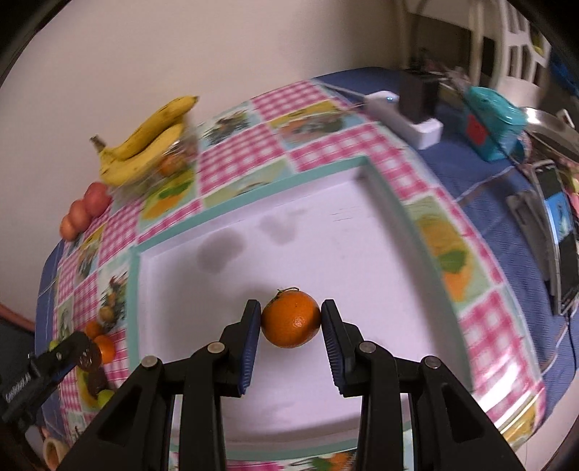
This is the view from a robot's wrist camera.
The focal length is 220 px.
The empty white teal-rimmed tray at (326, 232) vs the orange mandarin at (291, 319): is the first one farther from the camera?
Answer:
Yep
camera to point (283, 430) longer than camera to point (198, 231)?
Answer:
Nope
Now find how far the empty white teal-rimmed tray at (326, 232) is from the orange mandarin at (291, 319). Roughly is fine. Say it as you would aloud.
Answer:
One hundred seven millimetres
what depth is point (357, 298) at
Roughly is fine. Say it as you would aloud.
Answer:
One hundred seventy millimetres
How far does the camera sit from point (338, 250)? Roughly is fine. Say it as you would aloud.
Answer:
One hundred ninety-two millimetres
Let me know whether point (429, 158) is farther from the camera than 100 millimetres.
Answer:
Yep
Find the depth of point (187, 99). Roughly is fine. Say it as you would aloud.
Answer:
Two hundred sixty-five millimetres
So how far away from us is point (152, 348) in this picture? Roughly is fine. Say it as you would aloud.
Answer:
One hundred ninety-five millimetres
